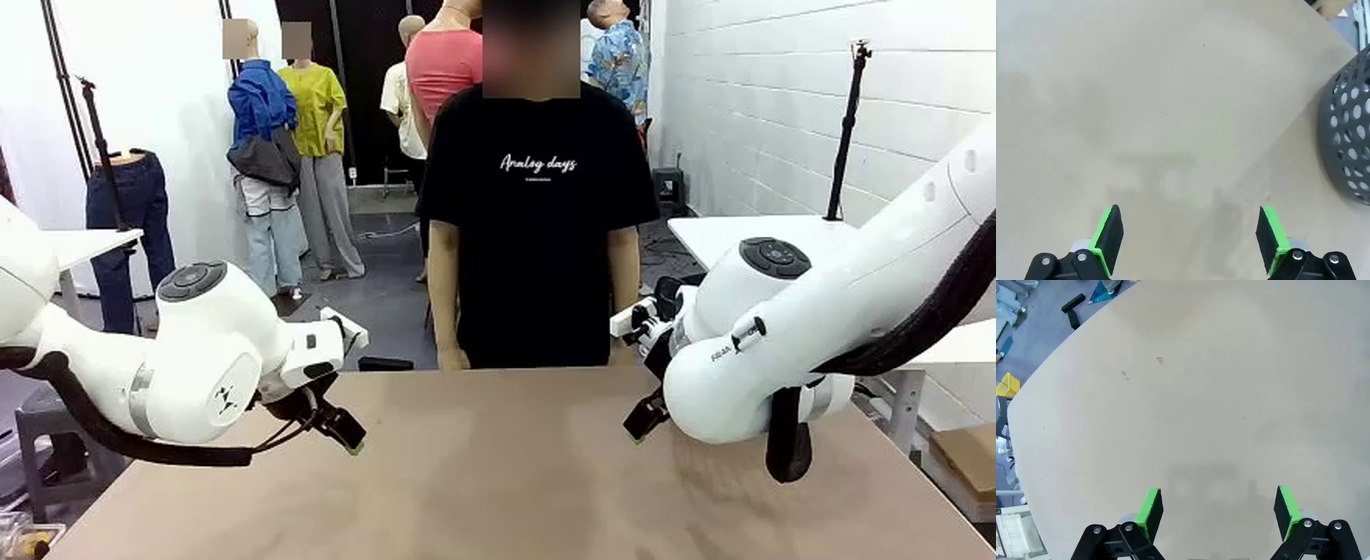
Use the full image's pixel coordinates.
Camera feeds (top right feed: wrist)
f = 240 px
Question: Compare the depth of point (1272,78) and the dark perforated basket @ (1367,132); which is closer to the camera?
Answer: The dark perforated basket @ (1367,132).

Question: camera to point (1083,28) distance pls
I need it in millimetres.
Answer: 254 millimetres.

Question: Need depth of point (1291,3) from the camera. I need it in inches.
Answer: 12.1 inches.

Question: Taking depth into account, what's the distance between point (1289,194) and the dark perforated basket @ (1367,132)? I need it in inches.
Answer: 4.7 inches.

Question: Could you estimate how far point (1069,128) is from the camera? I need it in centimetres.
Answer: 23.7 centimetres.

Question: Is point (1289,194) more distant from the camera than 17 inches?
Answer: No.

